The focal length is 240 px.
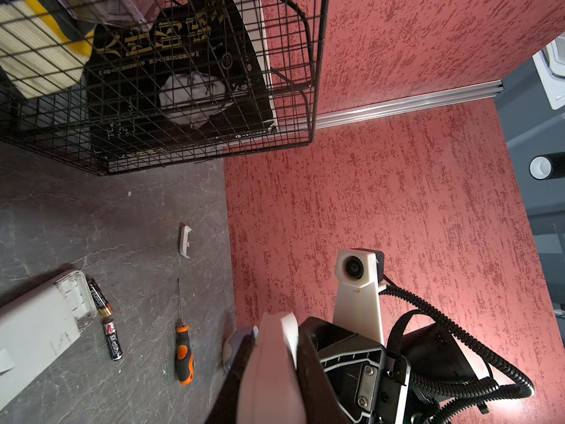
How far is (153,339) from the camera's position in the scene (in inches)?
13.07

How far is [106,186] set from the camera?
0.280 m

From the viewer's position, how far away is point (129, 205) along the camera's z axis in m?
0.316

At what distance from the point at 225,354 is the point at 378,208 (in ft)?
1.984

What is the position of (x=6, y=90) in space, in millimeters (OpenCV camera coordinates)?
(-224, -92, 185)

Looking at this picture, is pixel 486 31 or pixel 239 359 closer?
pixel 239 359

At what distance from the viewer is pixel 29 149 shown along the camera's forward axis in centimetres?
19.8

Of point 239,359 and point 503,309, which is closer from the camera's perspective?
point 239,359

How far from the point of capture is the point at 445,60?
644mm

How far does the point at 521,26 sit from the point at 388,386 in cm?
79.5

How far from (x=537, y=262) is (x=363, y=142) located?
620 mm

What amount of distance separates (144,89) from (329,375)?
0.323 metres

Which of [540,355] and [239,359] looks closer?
[239,359]

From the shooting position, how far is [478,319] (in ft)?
2.412

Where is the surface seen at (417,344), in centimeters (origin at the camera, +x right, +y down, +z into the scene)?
(13.7, 12.6, 24.8)

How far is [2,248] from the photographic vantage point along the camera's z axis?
0.565 feet

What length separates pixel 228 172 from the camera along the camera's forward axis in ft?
2.796
